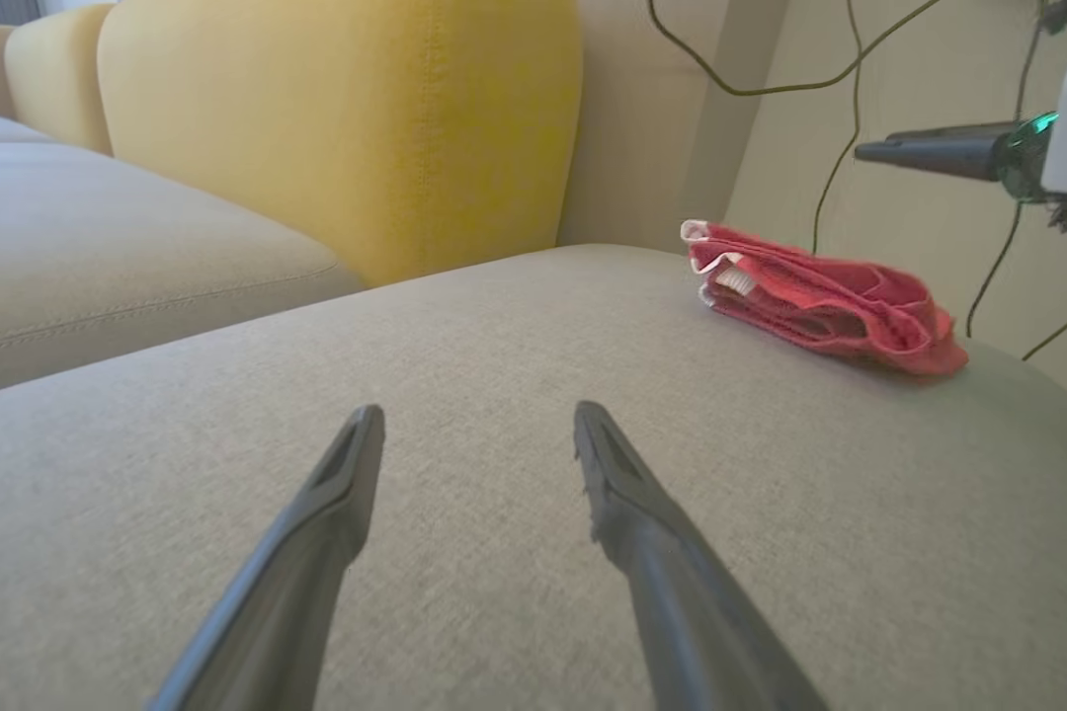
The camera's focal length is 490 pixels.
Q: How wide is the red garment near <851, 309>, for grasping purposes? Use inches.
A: roughly 2.1 inches
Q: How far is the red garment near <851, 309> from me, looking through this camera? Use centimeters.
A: roughly 25.9 centimeters
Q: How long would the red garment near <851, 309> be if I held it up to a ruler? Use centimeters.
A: roughly 15.5 centimeters
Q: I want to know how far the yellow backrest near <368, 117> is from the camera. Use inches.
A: roughly 20.5 inches
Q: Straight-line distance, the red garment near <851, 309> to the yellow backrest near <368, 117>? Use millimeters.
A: roughly 484 millimeters
